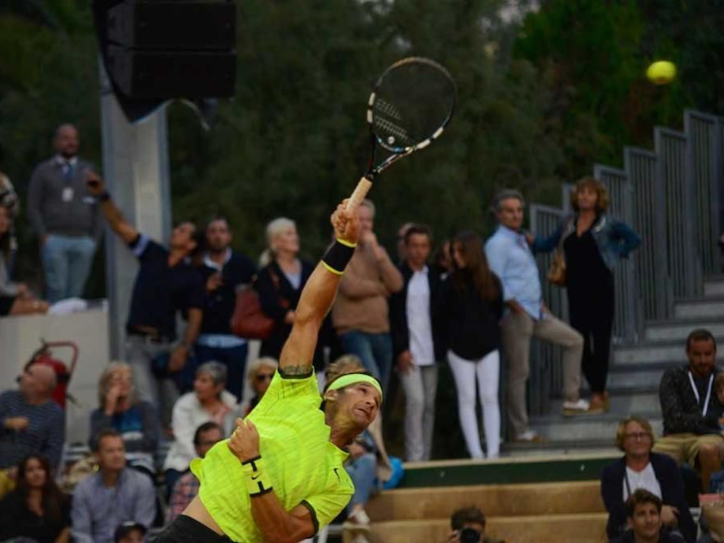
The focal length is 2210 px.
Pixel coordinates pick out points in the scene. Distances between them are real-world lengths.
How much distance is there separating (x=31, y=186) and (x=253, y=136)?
9.06m

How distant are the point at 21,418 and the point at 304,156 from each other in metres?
11.3

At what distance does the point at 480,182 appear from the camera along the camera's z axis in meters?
26.5

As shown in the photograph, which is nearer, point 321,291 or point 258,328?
point 321,291

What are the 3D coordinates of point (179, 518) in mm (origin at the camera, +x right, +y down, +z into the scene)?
(-812, 1100, 9861)

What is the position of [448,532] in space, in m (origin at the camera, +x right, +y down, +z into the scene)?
(0.55, 1.66, 14.10)

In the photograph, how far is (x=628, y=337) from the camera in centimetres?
1739

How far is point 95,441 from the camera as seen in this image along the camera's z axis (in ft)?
48.4

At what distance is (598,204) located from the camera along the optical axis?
16092 mm

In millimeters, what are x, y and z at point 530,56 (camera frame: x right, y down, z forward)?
(1979, -2528, 26047)

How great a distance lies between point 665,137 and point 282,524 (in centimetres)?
909

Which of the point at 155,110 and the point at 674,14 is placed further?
the point at 674,14

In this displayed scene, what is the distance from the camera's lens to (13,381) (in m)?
17.4

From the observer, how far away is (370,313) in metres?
15.7

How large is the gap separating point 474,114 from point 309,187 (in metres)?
2.27

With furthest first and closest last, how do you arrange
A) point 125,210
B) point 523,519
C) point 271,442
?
point 125,210 > point 523,519 > point 271,442

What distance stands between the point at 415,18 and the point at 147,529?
13127 millimetres

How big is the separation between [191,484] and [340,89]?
12.8 meters

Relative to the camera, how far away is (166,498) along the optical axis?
49.7 feet

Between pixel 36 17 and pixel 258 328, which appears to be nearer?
pixel 258 328

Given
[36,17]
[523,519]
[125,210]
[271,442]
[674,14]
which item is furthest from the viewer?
[36,17]

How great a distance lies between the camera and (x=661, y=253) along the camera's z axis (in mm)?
17847

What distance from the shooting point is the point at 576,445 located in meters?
15.9
